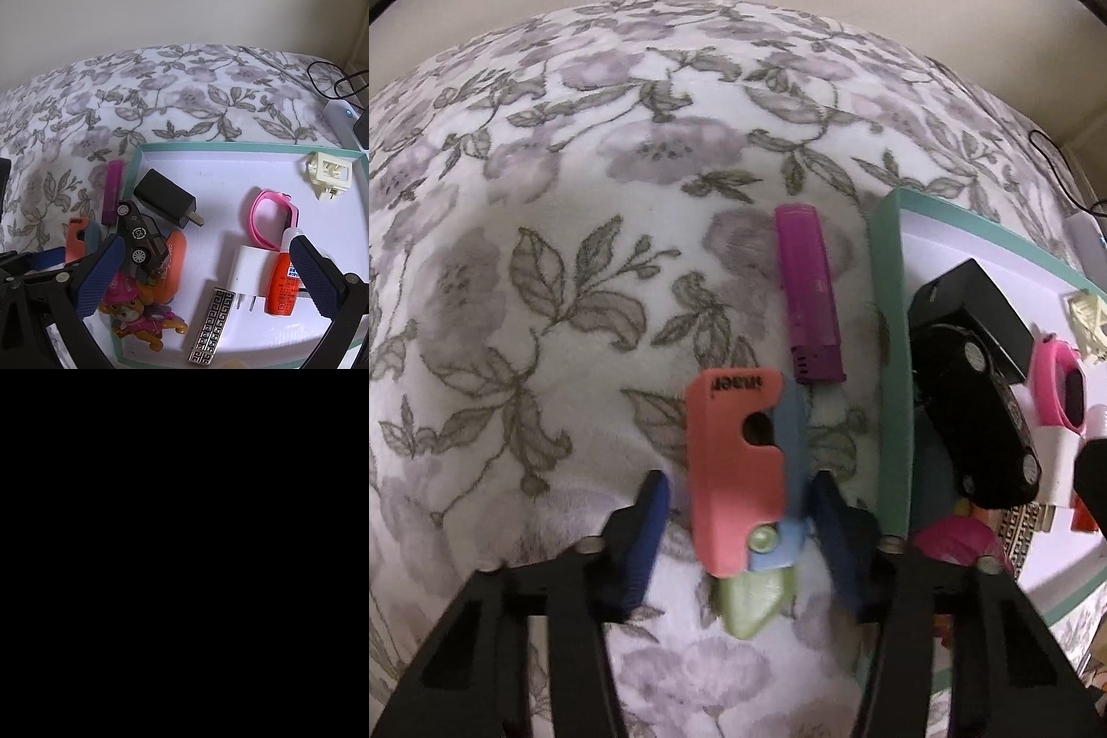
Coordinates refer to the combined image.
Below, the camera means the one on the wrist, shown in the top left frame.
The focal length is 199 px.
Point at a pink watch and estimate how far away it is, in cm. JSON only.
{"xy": [270, 217], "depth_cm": 19.7}
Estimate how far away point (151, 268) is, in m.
0.129
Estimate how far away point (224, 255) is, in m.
0.181
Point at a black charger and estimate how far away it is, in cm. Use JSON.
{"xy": [167, 198], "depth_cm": 16.9}
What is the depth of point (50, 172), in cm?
23.3
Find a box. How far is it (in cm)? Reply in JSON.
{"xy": [137, 169], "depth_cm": 21.0}
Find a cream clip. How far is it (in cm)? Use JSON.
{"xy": [329, 174], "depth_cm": 19.2}
